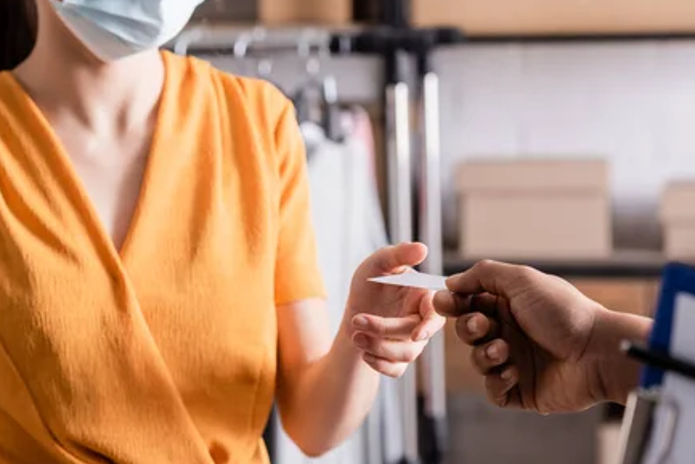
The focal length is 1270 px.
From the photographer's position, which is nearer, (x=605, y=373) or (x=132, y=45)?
(x=605, y=373)

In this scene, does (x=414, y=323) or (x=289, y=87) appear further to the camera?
(x=289, y=87)

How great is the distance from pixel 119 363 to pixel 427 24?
152 cm

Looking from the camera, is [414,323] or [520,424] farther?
[520,424]

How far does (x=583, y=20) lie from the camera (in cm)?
244

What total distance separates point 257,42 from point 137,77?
0.88 meters

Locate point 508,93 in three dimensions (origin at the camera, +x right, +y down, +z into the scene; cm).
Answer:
(36, -31, 282)

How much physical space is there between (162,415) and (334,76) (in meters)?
1.85

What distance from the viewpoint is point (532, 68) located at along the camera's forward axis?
9.24ft

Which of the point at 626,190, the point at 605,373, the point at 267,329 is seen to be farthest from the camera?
the point at 626,190

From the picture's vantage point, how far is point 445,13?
2446 mm

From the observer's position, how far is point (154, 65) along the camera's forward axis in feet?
4.00

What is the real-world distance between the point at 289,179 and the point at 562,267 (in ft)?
4.41

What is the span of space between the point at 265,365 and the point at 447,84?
1.79 meters

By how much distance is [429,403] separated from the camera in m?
2.38

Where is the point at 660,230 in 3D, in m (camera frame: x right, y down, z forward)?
(0.69, 0.00, 2.80)

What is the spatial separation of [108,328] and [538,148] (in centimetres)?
188

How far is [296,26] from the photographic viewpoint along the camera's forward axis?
2.51m

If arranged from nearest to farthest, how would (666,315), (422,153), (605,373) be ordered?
1. (666,315)
2. (605,373)
3. (422,153)

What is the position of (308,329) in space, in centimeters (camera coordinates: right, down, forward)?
(-4, 9, 117)

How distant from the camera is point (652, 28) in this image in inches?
96.7

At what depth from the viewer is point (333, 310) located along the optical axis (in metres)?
1.82

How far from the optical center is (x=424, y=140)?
7.60 feet
